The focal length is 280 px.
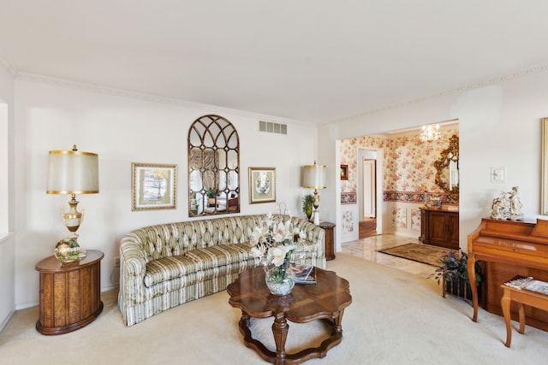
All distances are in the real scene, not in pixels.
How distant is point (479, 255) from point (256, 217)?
2.90m

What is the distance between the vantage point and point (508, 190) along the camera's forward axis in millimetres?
3031

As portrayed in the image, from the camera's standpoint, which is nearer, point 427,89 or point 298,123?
point 427,89

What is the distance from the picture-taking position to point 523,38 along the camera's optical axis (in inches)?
89.5

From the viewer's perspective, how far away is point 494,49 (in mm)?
2449

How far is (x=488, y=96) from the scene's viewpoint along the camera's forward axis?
3.20 meters

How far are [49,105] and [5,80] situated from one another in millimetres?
435

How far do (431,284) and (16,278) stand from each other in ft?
16.2

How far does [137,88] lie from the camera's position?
11.2 feet

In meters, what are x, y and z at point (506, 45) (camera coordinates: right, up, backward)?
(2.02, 1.19, -2.39)

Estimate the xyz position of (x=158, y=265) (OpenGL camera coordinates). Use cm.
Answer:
(-127, -92, -303)

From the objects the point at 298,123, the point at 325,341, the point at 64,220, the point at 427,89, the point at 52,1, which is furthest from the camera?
the point at 298,123

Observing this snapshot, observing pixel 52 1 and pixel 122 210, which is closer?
pixel 52 1

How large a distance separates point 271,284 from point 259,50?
2.05m

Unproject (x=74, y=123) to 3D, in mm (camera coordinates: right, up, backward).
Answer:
(-2354, 696, -3240)

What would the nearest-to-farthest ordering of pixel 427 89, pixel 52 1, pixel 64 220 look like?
pixel 52 1 → pixel 64 220 → pixel 427 89

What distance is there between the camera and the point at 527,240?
8.15 ft

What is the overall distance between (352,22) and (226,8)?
917 millimetres

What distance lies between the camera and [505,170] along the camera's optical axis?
305 centimetres

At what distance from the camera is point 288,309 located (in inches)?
82.9

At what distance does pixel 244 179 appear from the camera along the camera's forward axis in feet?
15.1

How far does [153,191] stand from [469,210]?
4.04 metres

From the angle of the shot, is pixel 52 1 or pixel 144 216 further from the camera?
pixel 144 216
